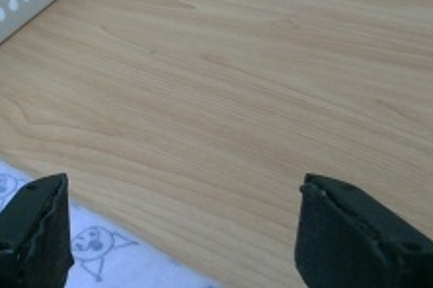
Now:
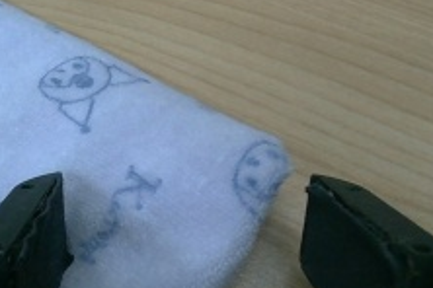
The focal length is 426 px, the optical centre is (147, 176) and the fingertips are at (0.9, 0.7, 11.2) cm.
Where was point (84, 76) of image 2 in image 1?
[97, 242]
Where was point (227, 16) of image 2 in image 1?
[191, 186]
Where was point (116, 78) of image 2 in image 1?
[117, 242]
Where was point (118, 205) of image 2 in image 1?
out of view
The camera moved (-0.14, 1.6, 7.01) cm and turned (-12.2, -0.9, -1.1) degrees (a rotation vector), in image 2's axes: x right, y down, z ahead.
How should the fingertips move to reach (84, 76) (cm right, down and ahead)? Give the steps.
Match in image 1: (97, 242)
Lens distortion: small
Without the rotation = (97, 242) rotated by (12.2, 0.9, 1.1) degrees = (104, 150)
Disparity in y = 150 - 76 = 74 px
Pixels from centre = 150 - 176 = -26 px
Depth = (focal length * move down - pixels from centre * move ahead) / disparity = (426 * 1.6 - (-26) * 7.01) / 74 = (681.6 - (-182.26)) / 74 = 863.86 / 74 = 11.7 cm
Right of the camera = (x - centre x) * depth / focal length = (84 - 147) * 11.7 / 426 = -1.7 cm
Down from the camera = (y - centre y) * depth / focal length = (76 - 176) * 11.7 / 426 = -2.7 cm
Offset = (right, down, depth) - fingertips = (-1.7, -2.7, 11.7) - (0.9, 0.7, 11.2) = (-2.6, -3.4, 0.5) cm
If I closed now, would that point be between the fingertips? no
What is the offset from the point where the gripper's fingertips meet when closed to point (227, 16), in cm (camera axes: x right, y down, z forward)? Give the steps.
Match in image 1: (191, 186)
Lens distortion: small
Without the rotation = (191, 186) rotated by (12.2, 0.9, 1.1) degrees = (199, 95)
Disparity in y = 95 - 16 = 79 px
Pixels from centre = 95 - 176 = -81 px
Depth = (focal length * move down - pixels from centre * move ahead) / disparity = (426 * 1.6 - (-81) * 7.01) / 79 = (681.6 - (-567.81)) / 79 = 1249.41 / 79 = 15.8 cm
Right of the camera = (x - centre x) * depth / focal length = (227 - 147) * 15.8 / 426 = 3.0 cm
Down from the camera = (y - centre y) * depth / focal length = (16 - 176) * 15.8 / 426 = -5.9 cm
Offset = (right, down, depth) - fingertips = (3.0, -5.9, 15.8) - (0.9, 0.7, 11.2) = (2.1, -6.6, 4.6) cm
If I closed now, would that point be between the fingertips? no
